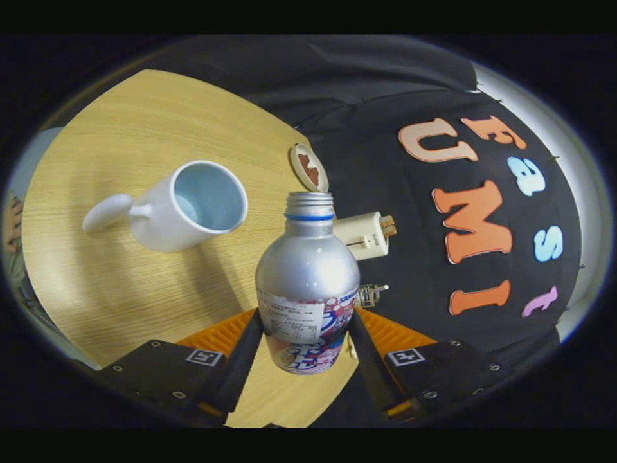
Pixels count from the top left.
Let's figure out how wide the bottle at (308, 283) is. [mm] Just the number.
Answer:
62
